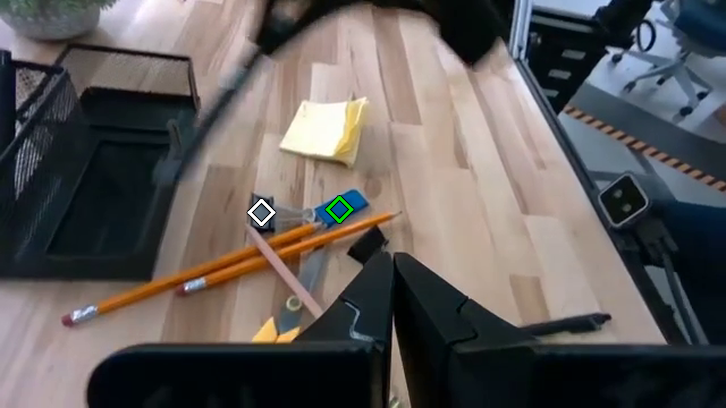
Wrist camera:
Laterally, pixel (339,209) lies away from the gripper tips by 3.3 cm to the left.
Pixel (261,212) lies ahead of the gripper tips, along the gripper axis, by 18.4 cm.
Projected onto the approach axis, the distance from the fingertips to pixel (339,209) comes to 20.4 cm.
